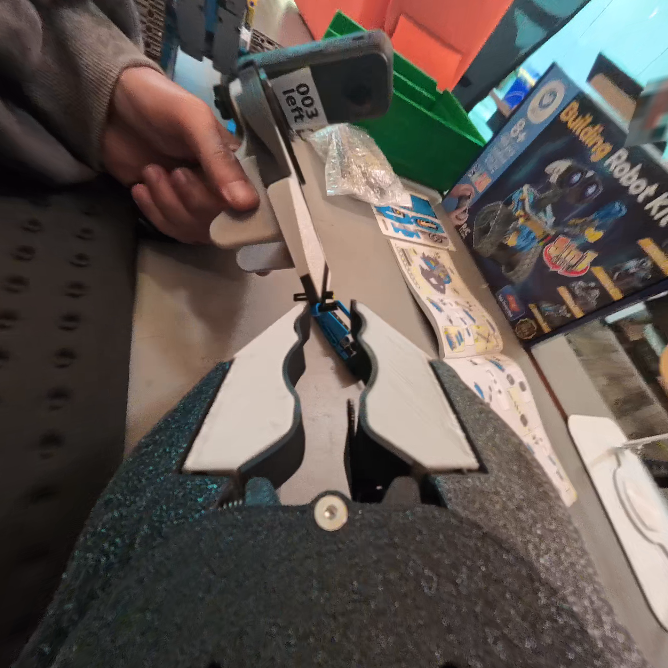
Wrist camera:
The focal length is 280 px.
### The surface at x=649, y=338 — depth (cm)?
The depth is 283.6 cm.

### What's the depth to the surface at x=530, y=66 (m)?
Its depth is about 3.263 m.

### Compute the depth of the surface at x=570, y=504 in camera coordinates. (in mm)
I'd estimate 313 mm.

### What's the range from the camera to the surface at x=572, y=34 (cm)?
It's about 321.7 cm away.

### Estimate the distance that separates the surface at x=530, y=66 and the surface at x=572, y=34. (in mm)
Roughly 554 mm.

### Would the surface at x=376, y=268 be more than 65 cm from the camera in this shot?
no

